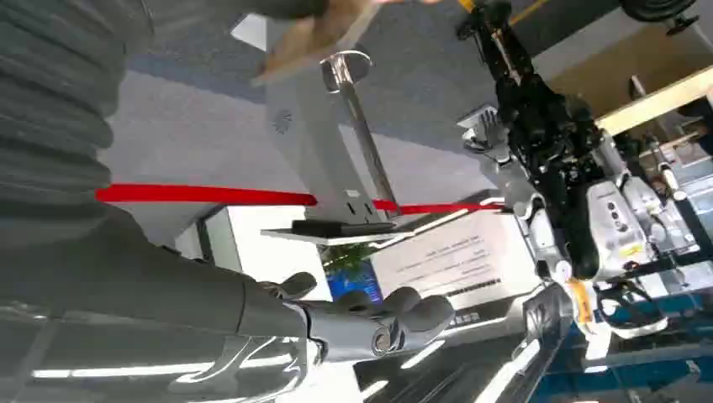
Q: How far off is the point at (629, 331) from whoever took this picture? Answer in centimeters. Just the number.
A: 145.6
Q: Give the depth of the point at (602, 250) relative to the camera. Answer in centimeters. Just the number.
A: 147.1
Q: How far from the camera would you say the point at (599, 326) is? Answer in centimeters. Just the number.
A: 154.7
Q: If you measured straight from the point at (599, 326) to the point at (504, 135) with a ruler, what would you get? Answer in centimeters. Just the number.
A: 92.0
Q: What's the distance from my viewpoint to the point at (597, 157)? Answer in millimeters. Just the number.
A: 1680
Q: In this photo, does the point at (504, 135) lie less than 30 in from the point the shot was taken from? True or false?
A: False.
